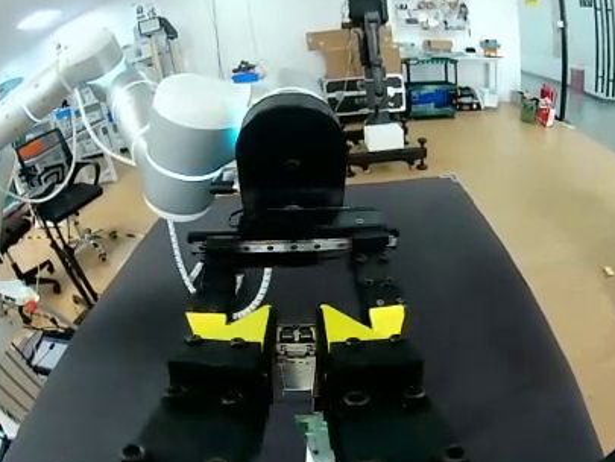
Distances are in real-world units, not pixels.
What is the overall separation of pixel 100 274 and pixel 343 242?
2.151 metres

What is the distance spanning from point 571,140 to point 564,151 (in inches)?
16.10

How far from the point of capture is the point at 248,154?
0.603 feet

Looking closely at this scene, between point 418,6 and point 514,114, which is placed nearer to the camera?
point 418,6

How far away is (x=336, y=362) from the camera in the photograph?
7.9cm

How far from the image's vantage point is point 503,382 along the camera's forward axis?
10.80 inches

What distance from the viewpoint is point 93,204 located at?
2748 mm

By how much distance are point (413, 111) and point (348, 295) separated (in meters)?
3.396

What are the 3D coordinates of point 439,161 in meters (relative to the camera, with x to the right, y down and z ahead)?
(1.082, -0.544, 2.420)

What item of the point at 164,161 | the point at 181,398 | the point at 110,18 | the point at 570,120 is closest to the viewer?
the point at 181,398

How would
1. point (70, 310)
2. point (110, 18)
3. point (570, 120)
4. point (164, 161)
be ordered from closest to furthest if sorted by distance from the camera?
point (164, 161), point (70, 310), point (570, 120), point (110, 18)

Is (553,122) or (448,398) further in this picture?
(553,122)

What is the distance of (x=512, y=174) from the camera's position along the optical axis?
207.2 cm

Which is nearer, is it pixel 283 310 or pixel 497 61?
pixel 283 310

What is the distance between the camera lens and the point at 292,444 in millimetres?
266

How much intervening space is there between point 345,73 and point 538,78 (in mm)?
2772

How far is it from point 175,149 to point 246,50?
3737mm

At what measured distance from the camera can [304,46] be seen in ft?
10.917

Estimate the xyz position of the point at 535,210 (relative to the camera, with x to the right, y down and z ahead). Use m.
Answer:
(1.449, -0.085, 1.669)

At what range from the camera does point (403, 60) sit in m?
3.088

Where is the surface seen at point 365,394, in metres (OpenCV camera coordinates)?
(0.015, 0.043, 0.074)

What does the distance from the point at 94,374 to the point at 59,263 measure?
2238mm

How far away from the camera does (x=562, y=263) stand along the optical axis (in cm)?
127.2
